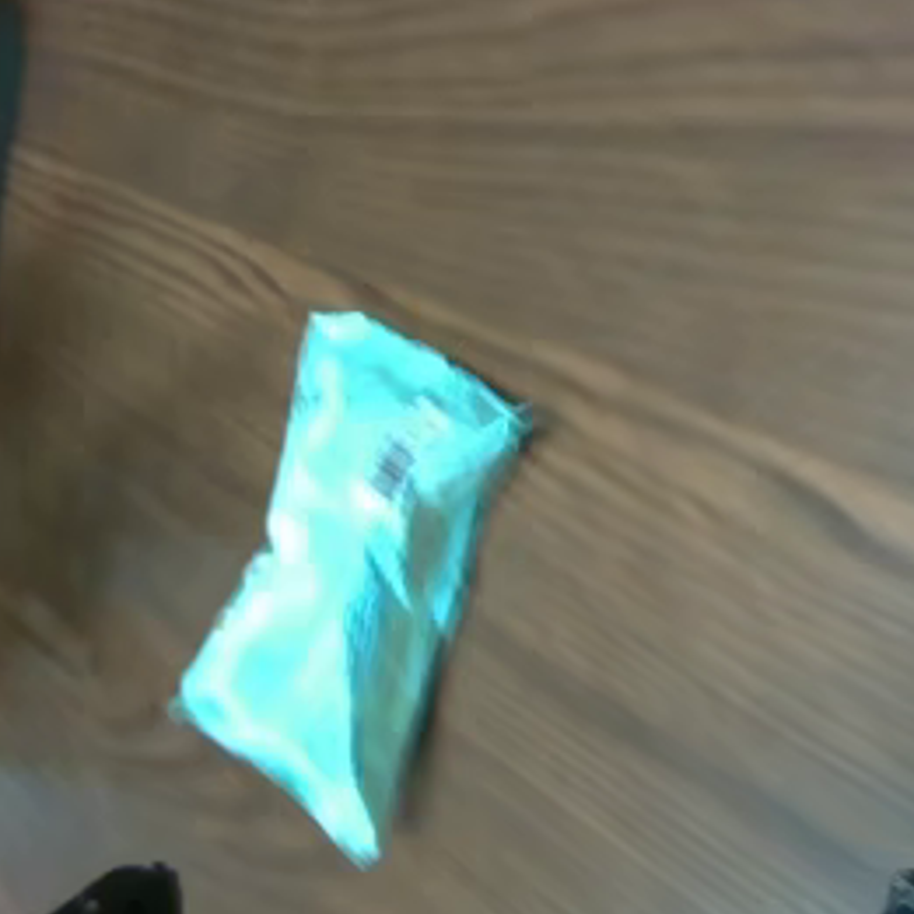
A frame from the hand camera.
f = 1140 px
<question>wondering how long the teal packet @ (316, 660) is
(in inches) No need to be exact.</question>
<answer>About 5 inches</answer>
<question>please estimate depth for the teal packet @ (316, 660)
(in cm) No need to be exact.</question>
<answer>About 30 centimetres</answer>
